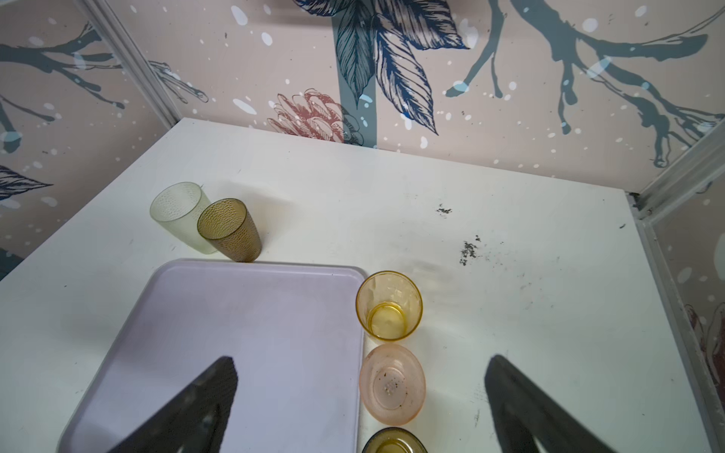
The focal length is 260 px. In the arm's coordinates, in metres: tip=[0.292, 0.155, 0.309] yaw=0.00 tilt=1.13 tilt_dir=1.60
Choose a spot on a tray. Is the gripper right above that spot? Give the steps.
Tray: pixel (273, 315)
Where the gripper would land: (375, 410)
Error right in the image ≈ -0.159 m
Error up in the image ≈ 0.123 m
Image right, in the arm's axes = (cos(yaw), sin(yaw)) = (cos(0.00), sin(0.00)) = (1.000, 0.000)
Image up, in the arm's axes = (-sin(yaw), cos(yaw)) = (0.000, 1.000)
Move = error right × image right + error up × image up = -0.159 × (1.000, 0.000) + 0.123 × (0.000, 1.000) = (-0.159, 0.123) m
Target = tip + move = (0.292, 0.155) + (-0.159, 0.123) = (0.133, 0.278) m
Distance to move = √((-0.159)² + 0.123²) = 0.201 m
Lined up (within 0.02 m)? 0.201 ≥ 0.02, so no
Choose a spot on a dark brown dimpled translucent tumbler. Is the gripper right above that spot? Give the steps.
Dark brown dimpled translucent tumbler: pixel (225, 225)
Where the gripper would land: (375, 410)
Error right in the image ≈ -0.253 m
Error up in the image ≈ 0.256 m
Image right, in the arm's axes = (cos(yaw), sin(yaw)) = (cos(0.00), sin(0.00)) = (1.000, 0.000)
Image up, in the arm's axes = (-sin(yaw), cos(yaw)) = (0.000, 1.000)
Move = error right × image right + error up × image up = -0.253 × (1.000, 0.000) + 0.256 × (0.000, 1.000) = (-0.253, 0.256) m
Target = tip + move = (0.292, 0.155) + (-0.253, 0.256) = (0.039, 0.411) m
Distance to move = √((-0.253)² + 0.256²) = 0.360 m
Lined up (within 0.02 m)? 0.360 ≥ 0.02, so no
